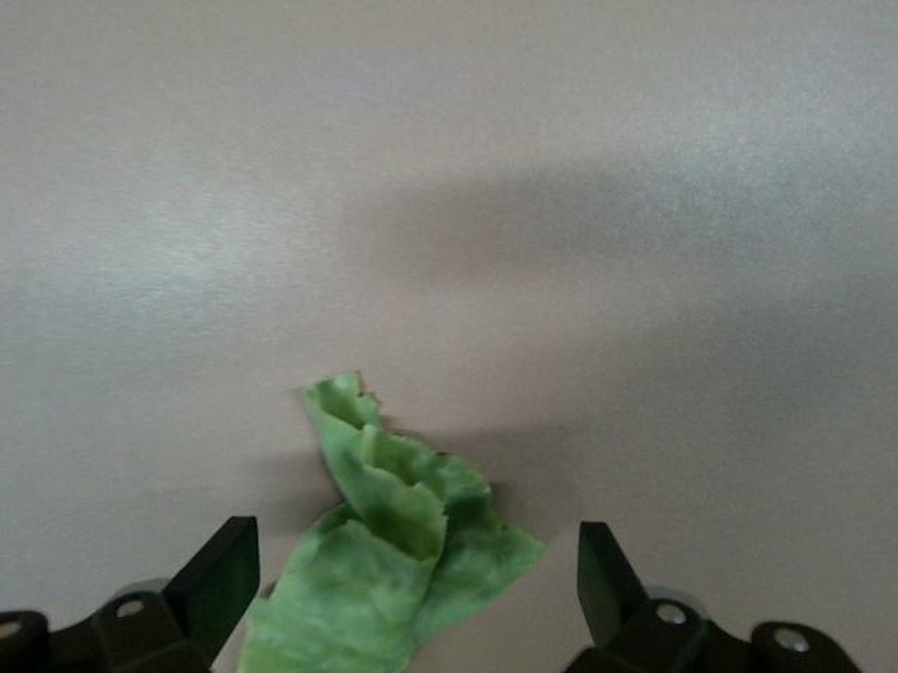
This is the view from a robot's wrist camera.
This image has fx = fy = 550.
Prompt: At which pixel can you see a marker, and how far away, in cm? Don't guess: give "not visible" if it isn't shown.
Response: not visible

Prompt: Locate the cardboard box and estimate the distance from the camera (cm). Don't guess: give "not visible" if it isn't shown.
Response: not visible

